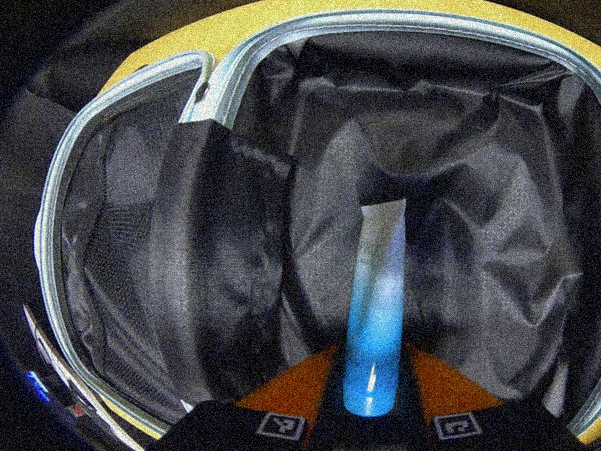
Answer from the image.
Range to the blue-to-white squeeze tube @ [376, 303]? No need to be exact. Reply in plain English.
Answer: The distance between the camera and the blue-to-white squeeze tube @ [376, 303] comes out to 106mm.
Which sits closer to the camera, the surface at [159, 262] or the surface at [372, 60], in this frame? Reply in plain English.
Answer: Weighing the surface at [159, 262] against the surface at [372, 60] for camera distance, the nearer is the surface at [159, 262].
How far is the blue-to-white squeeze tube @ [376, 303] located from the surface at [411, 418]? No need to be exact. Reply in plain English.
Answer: The actual distance between the blue-to-white squeeze tube @ [376, 303] and the surface at [411, 418] is close to 60mm.
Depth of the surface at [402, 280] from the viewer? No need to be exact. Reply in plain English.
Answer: Along the camera's viewing axis, the surface at [402, 280] is 109mm out.
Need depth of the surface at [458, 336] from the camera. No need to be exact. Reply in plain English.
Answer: The z-distance from the camera to the surface at [458, 336] is 109mm.
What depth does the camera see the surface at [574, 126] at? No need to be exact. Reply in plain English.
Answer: The image puts the surface at [574, 126] at a depth of 76mm.
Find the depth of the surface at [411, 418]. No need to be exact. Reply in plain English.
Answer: From where the picture was taken, the surface at [411, 418] is about 56mm away.
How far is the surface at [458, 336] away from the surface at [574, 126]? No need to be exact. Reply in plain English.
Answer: The straight-line distance between the surface at [458, 336] and the surface at [574, 126] is 167mm.
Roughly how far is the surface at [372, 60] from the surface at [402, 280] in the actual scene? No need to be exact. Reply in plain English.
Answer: The distance separating the surface at [372, 60] and the surface at [402, 280] is roughly 146mm.
